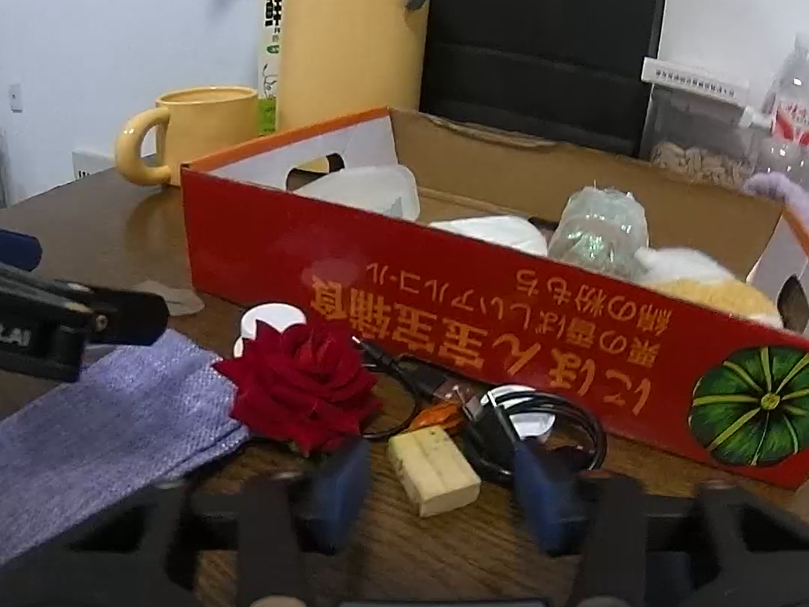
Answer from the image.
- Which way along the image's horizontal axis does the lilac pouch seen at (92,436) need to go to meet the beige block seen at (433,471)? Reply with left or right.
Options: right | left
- right
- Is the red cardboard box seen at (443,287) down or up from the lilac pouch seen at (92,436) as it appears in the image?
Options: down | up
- up
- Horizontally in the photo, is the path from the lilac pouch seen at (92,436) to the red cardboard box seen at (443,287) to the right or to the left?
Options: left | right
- right
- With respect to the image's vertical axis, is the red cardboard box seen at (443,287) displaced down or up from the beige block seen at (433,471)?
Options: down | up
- up
